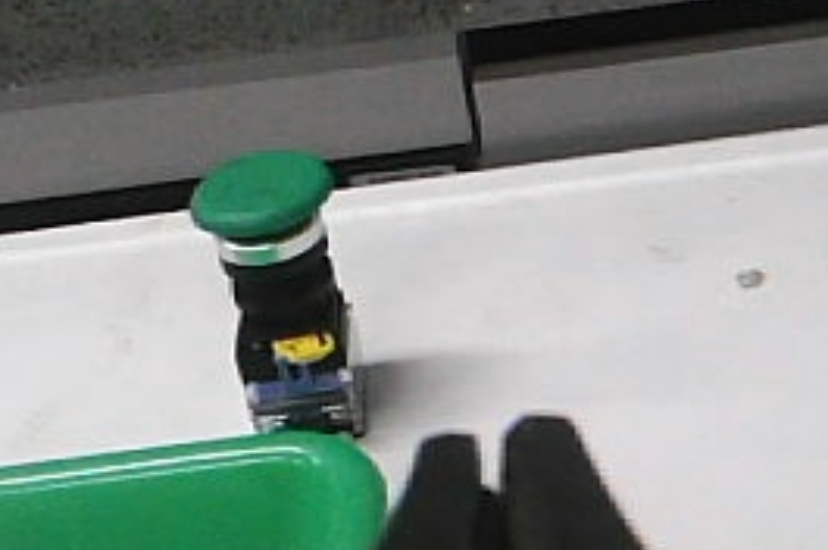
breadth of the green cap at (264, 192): 37 mm
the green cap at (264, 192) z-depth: 406 mm
